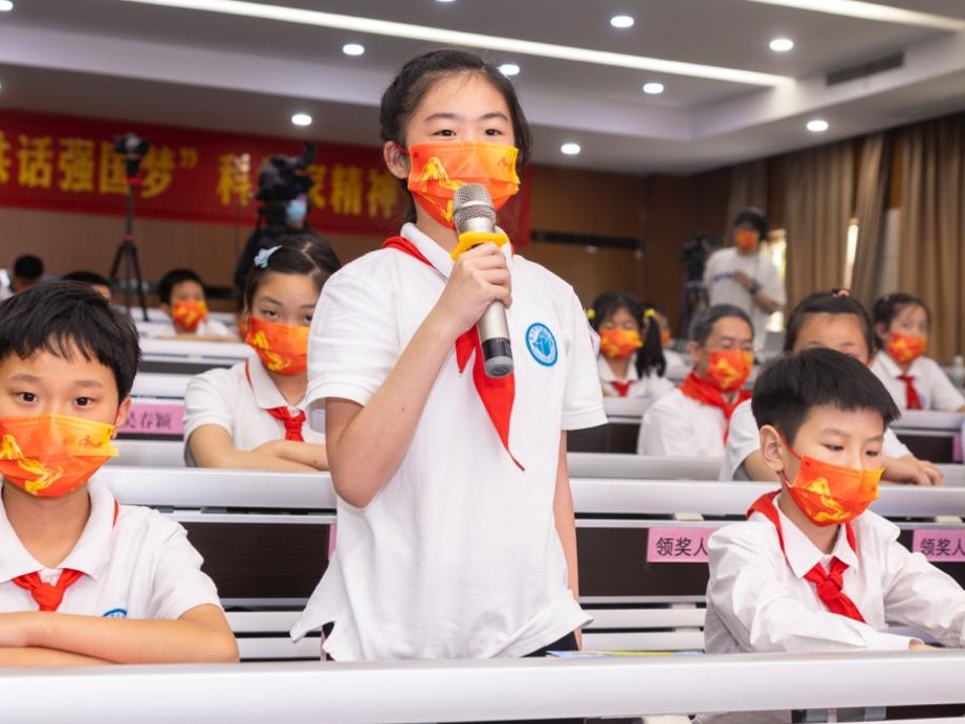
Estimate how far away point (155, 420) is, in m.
3.133
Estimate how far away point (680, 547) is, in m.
1.938
